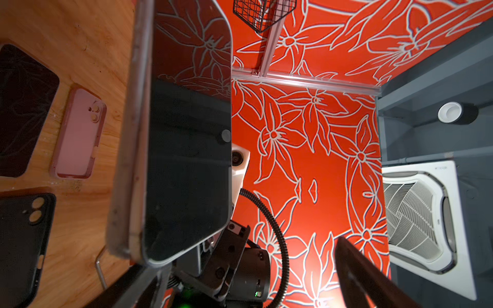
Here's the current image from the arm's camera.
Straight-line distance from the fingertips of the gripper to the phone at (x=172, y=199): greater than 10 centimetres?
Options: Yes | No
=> No
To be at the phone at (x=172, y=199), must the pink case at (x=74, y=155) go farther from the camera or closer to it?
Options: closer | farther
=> closer
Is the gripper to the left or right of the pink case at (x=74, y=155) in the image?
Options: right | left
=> right
